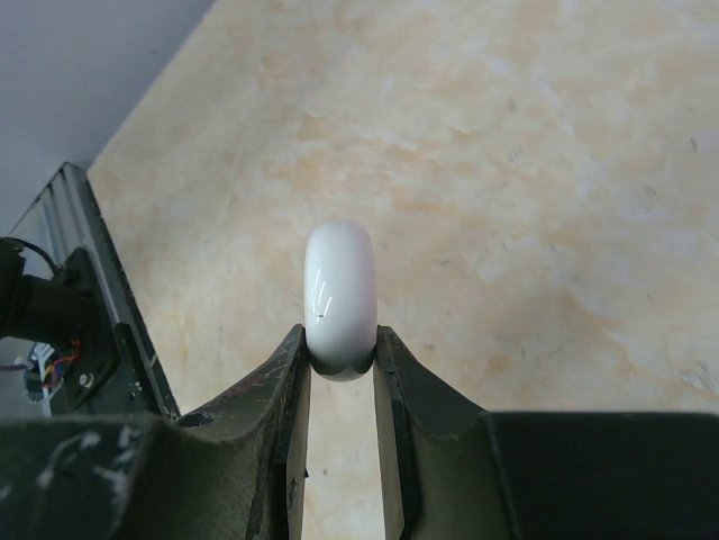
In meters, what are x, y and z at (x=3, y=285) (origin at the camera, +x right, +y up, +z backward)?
(-0.308, -0.010, -0.377)

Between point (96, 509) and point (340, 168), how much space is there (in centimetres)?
33.8

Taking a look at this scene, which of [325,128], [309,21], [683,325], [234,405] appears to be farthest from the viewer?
[309,21]

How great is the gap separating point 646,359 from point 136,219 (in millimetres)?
492

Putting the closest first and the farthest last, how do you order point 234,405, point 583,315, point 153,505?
1. point 153,505
2. point 234,405
3. point 583,315

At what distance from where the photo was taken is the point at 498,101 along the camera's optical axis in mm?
295

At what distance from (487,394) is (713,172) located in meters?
0.159

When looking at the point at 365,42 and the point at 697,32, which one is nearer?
the point at 697,32

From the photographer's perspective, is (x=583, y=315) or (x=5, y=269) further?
(x=5, y=269)

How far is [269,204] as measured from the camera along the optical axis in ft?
1.255

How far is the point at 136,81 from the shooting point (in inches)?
25.20

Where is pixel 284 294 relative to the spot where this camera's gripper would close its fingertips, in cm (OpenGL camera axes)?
(-5.3, 0.4, -18.9)

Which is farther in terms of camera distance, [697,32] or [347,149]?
[347,149]

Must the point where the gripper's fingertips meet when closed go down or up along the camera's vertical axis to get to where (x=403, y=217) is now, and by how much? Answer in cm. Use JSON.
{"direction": "up", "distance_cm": 5.9}

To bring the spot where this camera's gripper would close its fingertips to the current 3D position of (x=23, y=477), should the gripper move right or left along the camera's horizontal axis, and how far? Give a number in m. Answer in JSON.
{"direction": "left", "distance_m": 0.020}

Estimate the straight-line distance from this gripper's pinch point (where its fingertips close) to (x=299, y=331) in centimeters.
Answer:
2.0

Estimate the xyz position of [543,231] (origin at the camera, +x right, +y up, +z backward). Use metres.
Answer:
(0.105, 0.024, -0.250)

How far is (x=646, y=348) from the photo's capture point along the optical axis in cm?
20.7

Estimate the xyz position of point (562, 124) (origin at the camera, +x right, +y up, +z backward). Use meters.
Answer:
(0.123, 0.091, -0.266)

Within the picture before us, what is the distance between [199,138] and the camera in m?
0.479

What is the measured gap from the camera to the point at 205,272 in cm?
39.8

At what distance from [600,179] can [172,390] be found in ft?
1.156

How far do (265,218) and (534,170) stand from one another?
8.61 inches

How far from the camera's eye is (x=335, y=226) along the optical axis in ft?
0.430

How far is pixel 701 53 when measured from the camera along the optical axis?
237 millimetres

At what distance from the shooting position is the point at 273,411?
7.8 cm

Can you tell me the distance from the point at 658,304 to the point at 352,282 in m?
0.173
